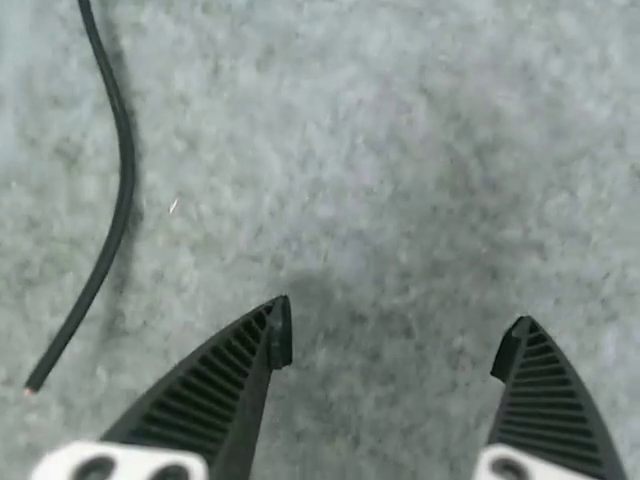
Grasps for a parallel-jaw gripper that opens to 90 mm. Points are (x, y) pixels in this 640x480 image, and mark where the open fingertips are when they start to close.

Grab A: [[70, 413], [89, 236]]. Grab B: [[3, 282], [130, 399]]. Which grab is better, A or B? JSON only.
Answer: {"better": "B", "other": "slips"}

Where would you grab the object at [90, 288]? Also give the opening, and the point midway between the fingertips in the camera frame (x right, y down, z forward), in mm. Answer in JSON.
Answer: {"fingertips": [[0, 283], [170, 325]], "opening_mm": 44, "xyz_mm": [-65, 18, 122]}

